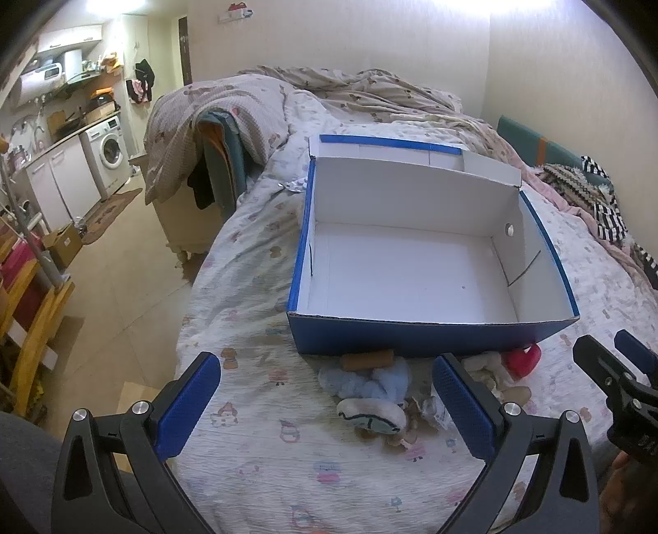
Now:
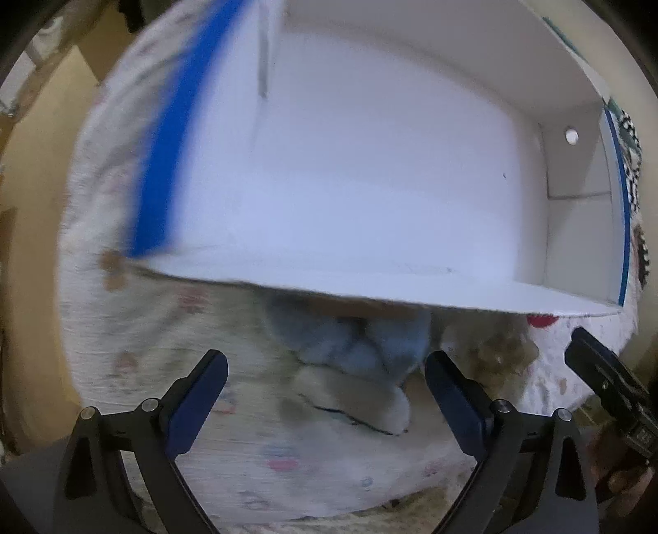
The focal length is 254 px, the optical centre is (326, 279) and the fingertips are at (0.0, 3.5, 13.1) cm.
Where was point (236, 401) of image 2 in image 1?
[300, 435]
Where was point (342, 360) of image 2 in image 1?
[361, 393]
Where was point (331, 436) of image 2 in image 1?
[364, 458]
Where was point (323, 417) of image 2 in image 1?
[358, 444]
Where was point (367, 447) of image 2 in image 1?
[392, 469]
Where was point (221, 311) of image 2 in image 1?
[296, 382]
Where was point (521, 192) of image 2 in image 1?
[481, 291]
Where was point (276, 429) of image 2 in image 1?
[326, 450]
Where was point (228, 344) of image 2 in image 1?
[298, 399]
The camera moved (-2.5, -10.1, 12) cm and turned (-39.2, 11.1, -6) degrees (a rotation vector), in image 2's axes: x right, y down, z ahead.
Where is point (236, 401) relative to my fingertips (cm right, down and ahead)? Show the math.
Same point in image 1: (300, 435)
Lens distortion: too large to triangulate
Estimated depth ≈ 14.3 cm
Right of the camera ≈ -5.8 cm
Down from the camera ≈ 7.9 cm
Offset = (right, down, depth) - fingertips = (-5.8, 7.9, 14.3) - (0.0, 3.5, 13.1) = (-5.8, 4.4, 1.2) cm
Between the fingers? no
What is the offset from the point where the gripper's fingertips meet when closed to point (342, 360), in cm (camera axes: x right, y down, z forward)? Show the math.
Same point in image 1: (361, 393)
Lens distortion: too large to triangulate
Estimated depth ≈ 12.4 cm
Right of the camera = (x - centre x) * depth / focal length = (342 - 326) * 12.4 / 254 = 0.8 cm
Down from the camera = (y - centre y) * depth / focal length = (360 - 279) * 12.4 / 254 = 4.0 cm
Offset = (right, down, depth) - fingertips = (0.8, 4.0, 12.4) - (0.0, 3.5, 13.1) = (0.8, 0.5, -0.7) cm
Between the fingers? yes
